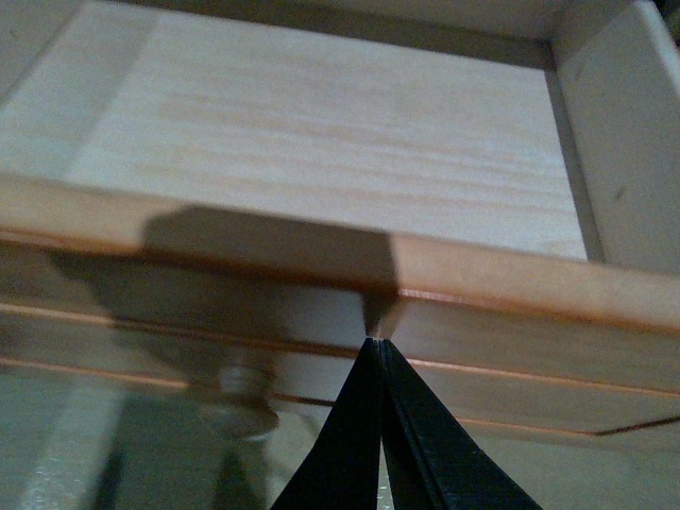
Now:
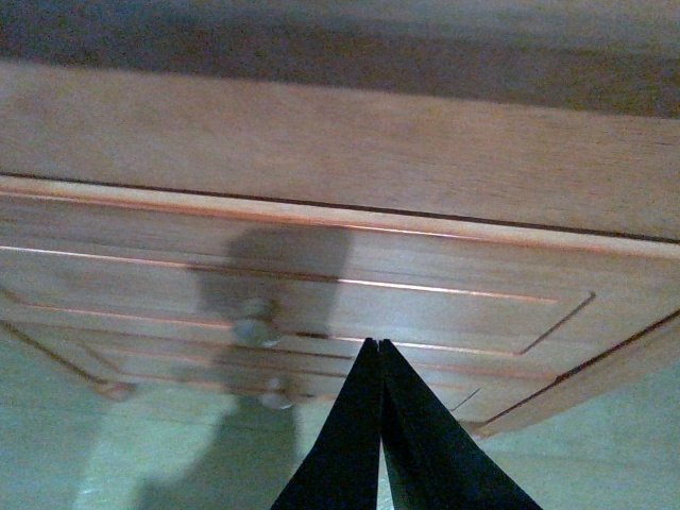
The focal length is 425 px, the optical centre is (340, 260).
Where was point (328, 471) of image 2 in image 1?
on the gripper
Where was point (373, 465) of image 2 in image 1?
on the gripper
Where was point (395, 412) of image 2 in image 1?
on the gripper
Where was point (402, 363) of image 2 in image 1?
on the gripper
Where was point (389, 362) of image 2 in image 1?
on the gripper
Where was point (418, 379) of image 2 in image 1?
on the gripper
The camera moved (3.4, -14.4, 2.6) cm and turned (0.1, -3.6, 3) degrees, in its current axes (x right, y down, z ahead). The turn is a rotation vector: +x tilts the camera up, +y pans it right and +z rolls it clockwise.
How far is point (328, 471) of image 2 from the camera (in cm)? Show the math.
Match in image 1: it moves with the camera, so can't triangulate
Depth ≈ 6.1 cm
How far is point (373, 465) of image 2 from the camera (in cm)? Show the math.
Match in image 1: it moves with the camera, so can't triangulate
Depth ≈ 6.3 cm
